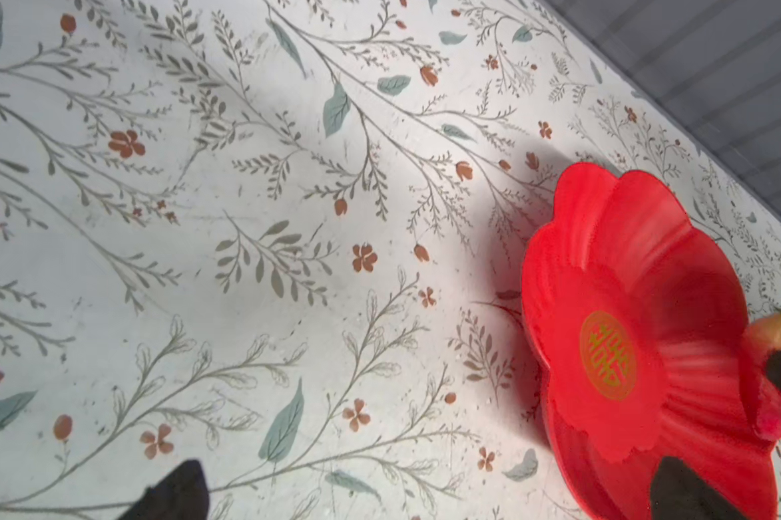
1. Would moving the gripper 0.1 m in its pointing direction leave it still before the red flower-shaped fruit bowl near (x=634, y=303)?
yes
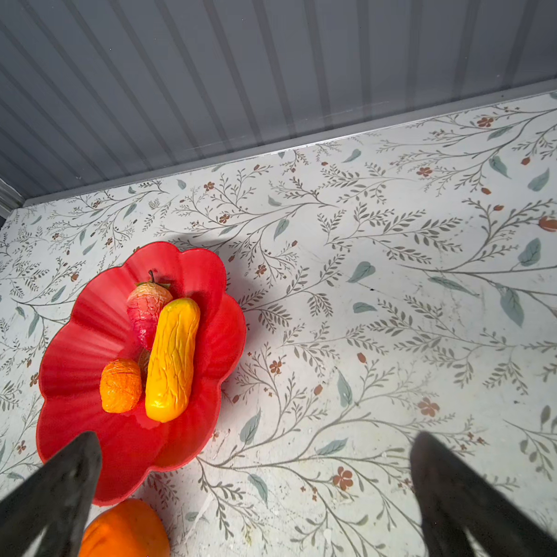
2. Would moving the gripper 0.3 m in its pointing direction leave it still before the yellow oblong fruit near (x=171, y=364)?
no
